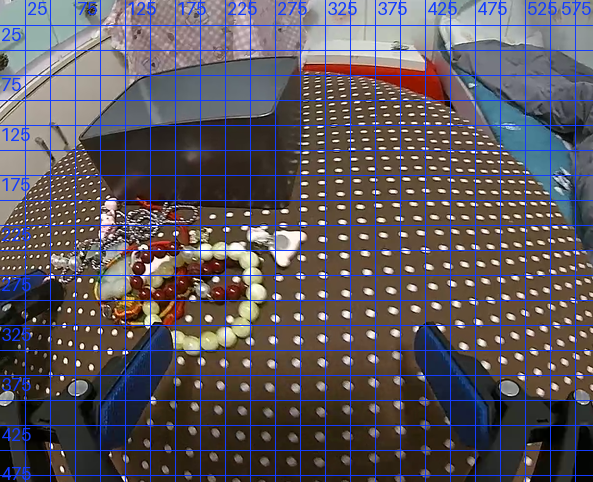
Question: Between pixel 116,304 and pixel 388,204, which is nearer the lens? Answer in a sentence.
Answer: The closer one is pixel 116,304.

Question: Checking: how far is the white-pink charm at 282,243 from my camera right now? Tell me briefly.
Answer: Estimated at 169 mm.

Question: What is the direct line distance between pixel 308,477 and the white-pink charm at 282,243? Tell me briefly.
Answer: Straight line: 122 mm.

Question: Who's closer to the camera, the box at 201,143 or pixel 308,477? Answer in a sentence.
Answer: The closer one is pixel 308,477.

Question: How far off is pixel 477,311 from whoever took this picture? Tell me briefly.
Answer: About 138 mm.

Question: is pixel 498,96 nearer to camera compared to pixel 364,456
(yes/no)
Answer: No.

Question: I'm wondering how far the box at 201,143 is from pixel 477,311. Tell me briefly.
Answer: 177 mm

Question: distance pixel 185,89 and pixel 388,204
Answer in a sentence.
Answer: I'd say 155 mm.

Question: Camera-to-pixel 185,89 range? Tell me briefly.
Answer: Depth: 175 mm.

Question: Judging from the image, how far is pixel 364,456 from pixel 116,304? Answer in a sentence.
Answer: They're about 154 mm apart.

